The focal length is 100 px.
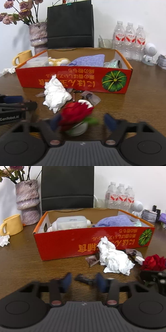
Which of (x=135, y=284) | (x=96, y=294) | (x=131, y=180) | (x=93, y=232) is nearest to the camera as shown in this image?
(x=135, y=284)

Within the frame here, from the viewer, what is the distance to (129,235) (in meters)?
0.220

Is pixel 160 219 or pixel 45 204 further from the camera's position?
pixel 160 219

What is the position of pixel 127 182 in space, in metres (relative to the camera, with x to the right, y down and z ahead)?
(0.300, -0.461, 0.482)

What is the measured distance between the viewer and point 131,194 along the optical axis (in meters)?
0.490

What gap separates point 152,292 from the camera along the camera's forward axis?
58mm

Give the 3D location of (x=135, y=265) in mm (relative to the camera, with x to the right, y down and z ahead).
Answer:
(121, 38, 196)

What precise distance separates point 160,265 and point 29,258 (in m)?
0.293

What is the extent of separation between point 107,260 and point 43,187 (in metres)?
0.428

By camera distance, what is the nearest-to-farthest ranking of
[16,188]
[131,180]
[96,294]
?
1. [96,294]
2. [16,188]
3. [131,180]

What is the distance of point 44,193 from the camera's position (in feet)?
1.225

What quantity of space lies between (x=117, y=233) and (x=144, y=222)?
0.523 feet

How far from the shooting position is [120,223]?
25.0 cm

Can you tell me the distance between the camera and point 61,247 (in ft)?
0.647

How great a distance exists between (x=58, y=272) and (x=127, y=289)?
139 mm

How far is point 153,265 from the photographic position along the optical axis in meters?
0.136

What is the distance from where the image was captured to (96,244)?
0.213m

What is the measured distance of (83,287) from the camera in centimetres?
15.4

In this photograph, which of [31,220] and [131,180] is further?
[131,180]

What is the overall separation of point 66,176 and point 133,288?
485 millimetres

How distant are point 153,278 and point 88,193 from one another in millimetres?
435

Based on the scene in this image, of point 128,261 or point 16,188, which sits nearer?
point 128,261

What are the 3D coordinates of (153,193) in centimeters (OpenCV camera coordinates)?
(58.7, -47.4, 53.0)
